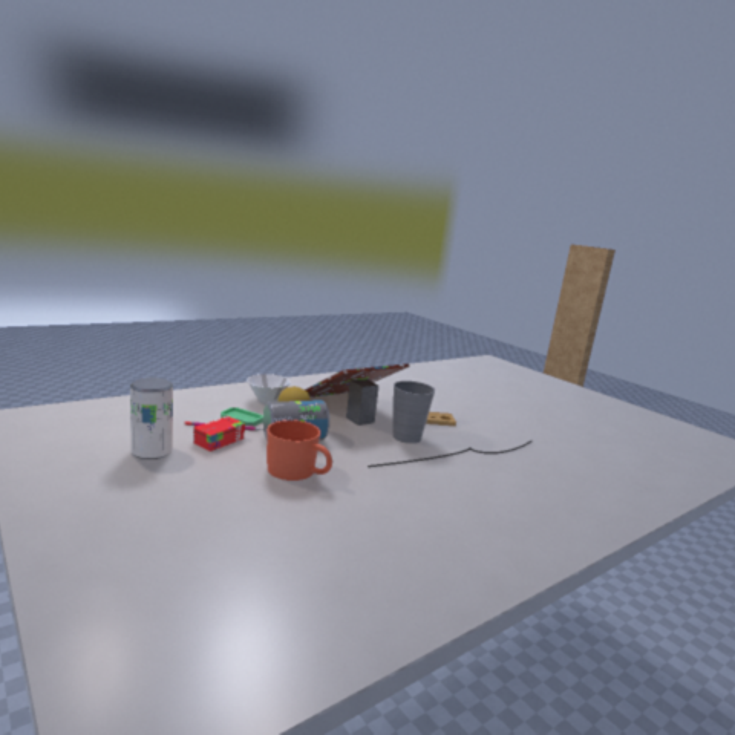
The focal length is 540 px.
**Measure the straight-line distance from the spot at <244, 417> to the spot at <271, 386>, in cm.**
14.7 centimeters.

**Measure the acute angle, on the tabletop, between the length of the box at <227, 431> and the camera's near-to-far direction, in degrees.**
32°.

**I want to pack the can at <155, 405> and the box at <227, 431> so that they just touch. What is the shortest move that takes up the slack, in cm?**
3.9 centimeters.

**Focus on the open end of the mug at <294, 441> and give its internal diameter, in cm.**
8.2 centimeters.

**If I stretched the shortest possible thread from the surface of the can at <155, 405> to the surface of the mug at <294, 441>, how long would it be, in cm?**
16.0 centimeters.

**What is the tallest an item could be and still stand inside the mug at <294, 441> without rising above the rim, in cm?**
6.4 centimeters.

